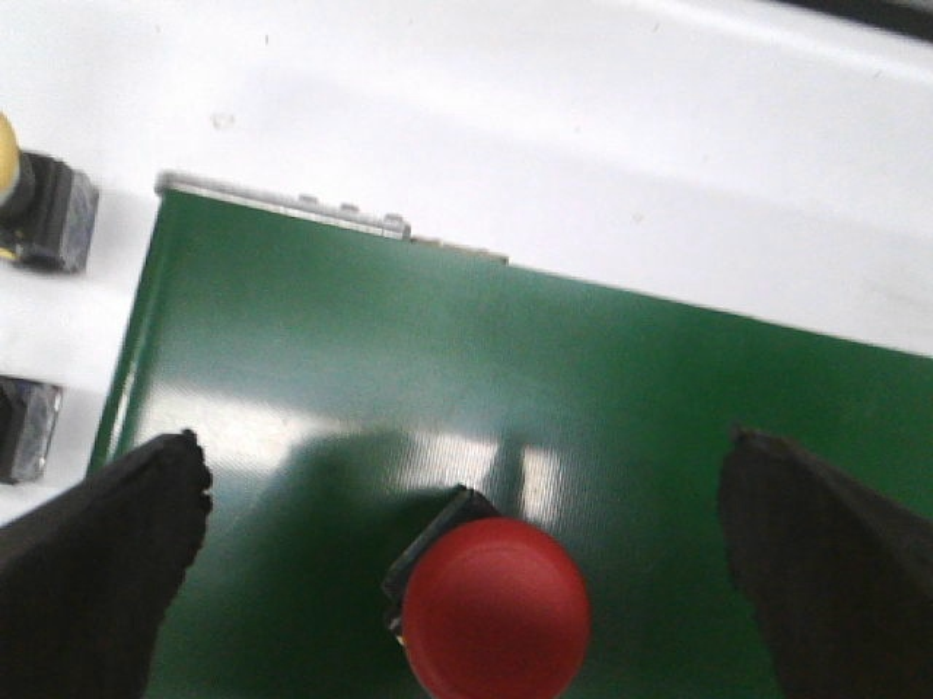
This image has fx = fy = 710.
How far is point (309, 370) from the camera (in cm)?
21.5
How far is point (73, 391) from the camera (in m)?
0.270
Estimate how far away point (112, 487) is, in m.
0.082
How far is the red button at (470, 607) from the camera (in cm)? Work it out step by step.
True span ≈ 3.7 cm
Endpoints: (403, 607), (589, 607)
Apparent span = 589 - 403 = 186 px
Depth = focal length · true span / apparent span = 710 · 3.7 / 186 = 14.1 cm
